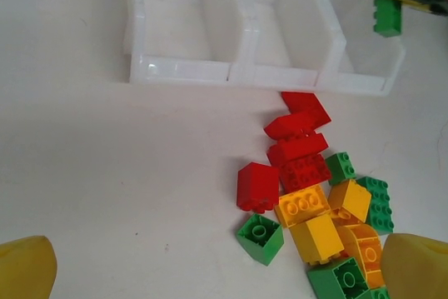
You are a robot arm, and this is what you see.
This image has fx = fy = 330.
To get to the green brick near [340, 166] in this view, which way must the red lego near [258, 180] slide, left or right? right
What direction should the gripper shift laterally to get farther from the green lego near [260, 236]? left
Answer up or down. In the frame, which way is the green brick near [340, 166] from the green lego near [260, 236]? up
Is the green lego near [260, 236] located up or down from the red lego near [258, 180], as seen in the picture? down
